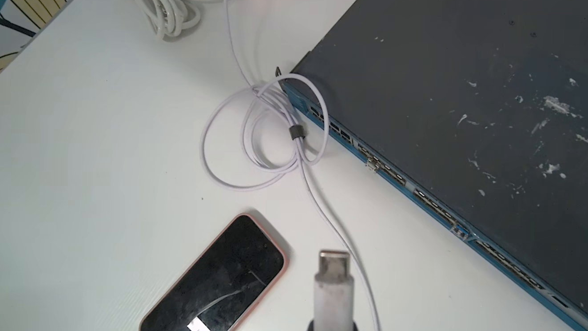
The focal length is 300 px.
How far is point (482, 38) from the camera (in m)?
0.300
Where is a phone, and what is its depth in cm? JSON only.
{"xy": [218, 291], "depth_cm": 29.2}
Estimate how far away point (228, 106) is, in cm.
36.6
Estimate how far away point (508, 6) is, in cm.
30.7
